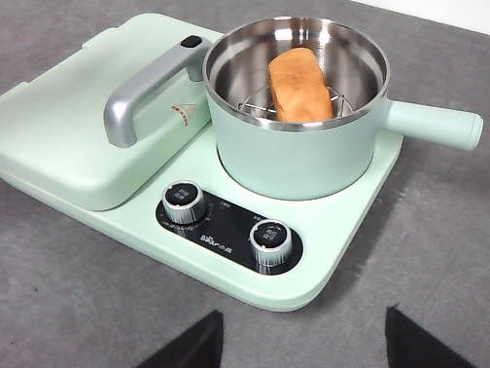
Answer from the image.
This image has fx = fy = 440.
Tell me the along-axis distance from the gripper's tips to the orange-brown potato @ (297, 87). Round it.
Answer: Approximately 27 centimetres.
